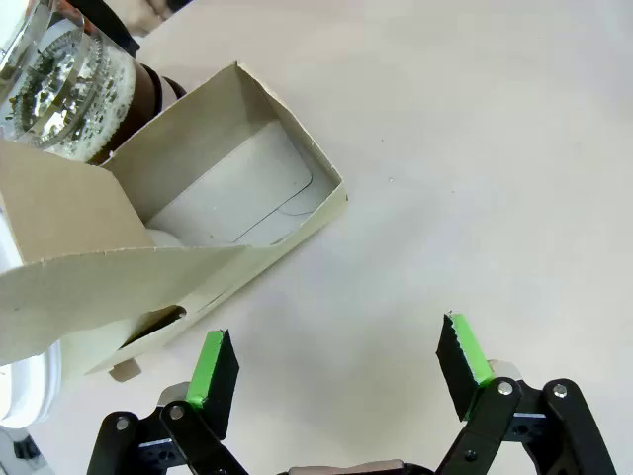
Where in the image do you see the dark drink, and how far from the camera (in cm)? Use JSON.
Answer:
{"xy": [148, 91], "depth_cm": 20.0}

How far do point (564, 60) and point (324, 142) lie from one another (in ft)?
0.728

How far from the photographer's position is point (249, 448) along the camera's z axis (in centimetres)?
24.4

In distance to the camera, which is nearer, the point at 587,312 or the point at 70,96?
the point at 70,96

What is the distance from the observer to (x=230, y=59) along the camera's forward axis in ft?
0.872

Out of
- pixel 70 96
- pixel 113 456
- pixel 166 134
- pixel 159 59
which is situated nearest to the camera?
pixel 113 456

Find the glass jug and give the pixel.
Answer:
(54, 79)

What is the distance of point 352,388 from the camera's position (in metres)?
0.236

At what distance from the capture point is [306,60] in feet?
0.838

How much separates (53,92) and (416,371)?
0.924 ft

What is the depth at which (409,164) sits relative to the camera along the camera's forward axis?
240 mm

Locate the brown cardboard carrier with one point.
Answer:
(119, 223)

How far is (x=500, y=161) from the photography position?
230 millimetres

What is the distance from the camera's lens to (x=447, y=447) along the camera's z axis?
0.223 m

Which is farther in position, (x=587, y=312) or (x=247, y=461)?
(x=247, y=461)

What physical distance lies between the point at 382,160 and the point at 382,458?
217 mm

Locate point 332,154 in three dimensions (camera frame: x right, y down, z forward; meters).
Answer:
(0.012, -0.062, 0.248)

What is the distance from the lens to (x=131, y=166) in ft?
0.648

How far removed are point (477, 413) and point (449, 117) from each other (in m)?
0.216

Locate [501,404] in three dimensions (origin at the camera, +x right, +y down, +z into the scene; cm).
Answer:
(4.8, 4.1, 7.7)
